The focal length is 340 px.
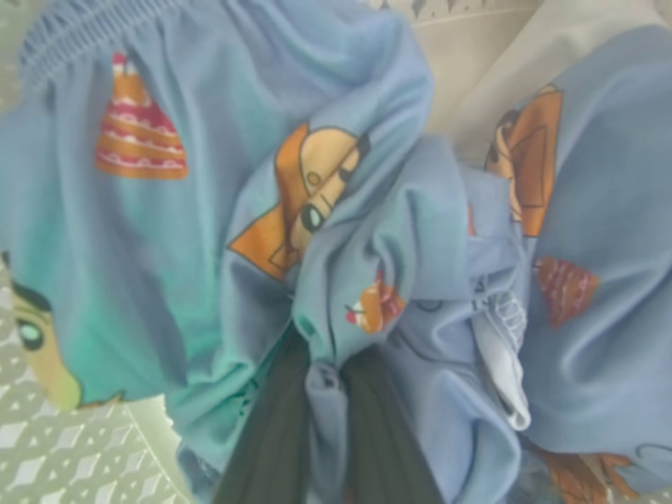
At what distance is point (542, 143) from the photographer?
8.4cm

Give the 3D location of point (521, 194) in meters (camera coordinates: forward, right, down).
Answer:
(0.087, 0.047, -0.015)

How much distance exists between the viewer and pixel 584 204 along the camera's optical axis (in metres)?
0.083

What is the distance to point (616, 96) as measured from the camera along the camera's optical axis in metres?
0.076

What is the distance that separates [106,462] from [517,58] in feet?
0.664

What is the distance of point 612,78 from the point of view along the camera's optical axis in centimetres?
7.5

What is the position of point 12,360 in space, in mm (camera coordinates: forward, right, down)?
(104, -101, 34)

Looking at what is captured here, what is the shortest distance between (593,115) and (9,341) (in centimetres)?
17.7

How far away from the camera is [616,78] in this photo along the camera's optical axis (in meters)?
0.075

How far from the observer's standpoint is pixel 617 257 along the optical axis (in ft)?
0.259

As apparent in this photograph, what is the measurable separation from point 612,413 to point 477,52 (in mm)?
114

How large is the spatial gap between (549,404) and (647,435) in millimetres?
23

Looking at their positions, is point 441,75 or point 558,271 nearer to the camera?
point 558,271

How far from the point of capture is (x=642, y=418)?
81 mm

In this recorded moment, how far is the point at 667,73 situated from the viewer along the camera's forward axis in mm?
73

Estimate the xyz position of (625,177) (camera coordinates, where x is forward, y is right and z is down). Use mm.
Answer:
(77, 67, -17)

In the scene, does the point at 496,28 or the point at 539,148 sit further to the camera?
the point at 496,28

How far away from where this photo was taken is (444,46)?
11.2 cm

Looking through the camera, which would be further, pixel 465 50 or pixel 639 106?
pixel 465 50

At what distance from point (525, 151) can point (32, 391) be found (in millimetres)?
166
